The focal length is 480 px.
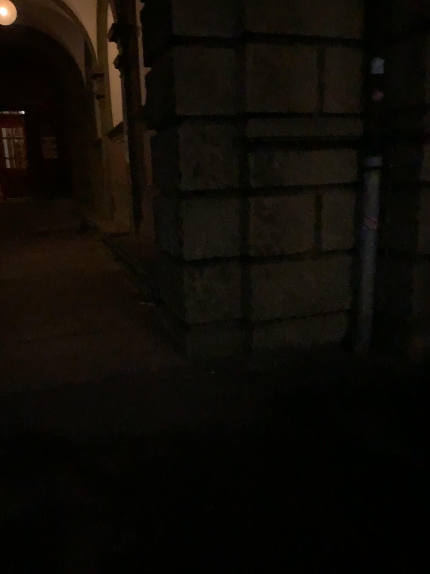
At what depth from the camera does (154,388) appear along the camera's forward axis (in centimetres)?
331

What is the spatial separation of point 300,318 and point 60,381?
6.16 ft

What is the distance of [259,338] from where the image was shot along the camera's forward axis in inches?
148

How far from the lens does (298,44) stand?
3316 millimetres

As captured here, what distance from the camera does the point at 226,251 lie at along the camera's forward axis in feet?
11.8

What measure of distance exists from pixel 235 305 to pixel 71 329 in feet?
5.49

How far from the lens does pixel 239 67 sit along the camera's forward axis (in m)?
3.31

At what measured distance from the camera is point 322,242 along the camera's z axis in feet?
12.2

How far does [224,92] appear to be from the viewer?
338 centimetres

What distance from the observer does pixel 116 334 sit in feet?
14.2

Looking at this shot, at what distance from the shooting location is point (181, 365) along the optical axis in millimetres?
3641

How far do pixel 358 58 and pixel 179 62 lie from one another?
1303 mm

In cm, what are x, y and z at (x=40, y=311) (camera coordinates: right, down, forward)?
(-177, 32, 488)

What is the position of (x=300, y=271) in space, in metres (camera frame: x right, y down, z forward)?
(0.67, -0.07, 3.71)

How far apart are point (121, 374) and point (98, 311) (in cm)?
152

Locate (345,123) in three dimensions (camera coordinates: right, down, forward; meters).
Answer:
(0.97, -1.17, 3.56)
